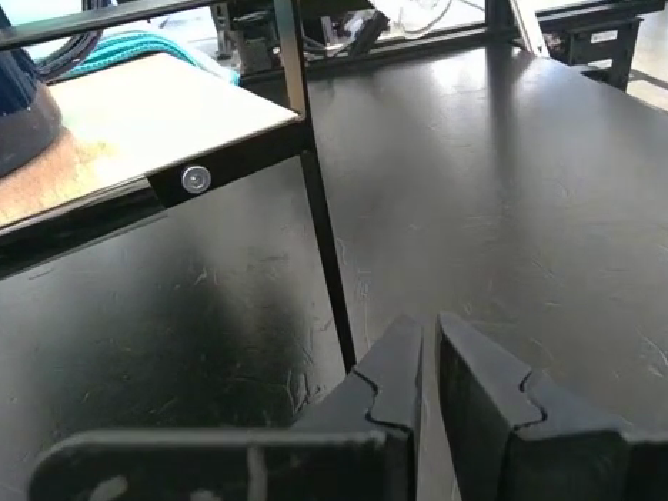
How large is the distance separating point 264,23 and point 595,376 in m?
0.627

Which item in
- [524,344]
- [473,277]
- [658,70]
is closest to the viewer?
[524,344]

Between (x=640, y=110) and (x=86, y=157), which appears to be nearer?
(x=86, y=157)

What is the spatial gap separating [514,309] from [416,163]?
19.1cm

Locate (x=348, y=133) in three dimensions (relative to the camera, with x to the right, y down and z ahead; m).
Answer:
(0.017, -0.121, 0.482)

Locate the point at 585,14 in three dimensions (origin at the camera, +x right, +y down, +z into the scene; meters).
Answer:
(0.389, -0.365, 0.674)

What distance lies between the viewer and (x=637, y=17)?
689mm

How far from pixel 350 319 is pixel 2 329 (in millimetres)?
233

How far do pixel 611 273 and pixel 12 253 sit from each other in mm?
274

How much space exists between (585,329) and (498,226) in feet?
0.338

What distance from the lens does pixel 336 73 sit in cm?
65.5

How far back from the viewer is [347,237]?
1.095 feet

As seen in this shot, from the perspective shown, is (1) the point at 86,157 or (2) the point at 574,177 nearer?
(1) the point at 86,157

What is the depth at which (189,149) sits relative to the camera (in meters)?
0.130

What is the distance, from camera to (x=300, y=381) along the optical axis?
0.240 m

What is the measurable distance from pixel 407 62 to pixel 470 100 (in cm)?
18.4

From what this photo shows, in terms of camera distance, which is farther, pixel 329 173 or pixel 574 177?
pixel 329 173

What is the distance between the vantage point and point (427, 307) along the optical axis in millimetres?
263

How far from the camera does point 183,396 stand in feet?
0.816

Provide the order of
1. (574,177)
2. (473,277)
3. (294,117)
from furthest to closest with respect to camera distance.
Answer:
(574,177) → (473,277) → (294,117)

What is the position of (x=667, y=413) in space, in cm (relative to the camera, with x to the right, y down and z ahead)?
(14.4, 7.1, 18.3)

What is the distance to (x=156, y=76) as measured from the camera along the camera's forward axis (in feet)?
0.657

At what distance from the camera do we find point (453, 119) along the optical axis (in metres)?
0.464
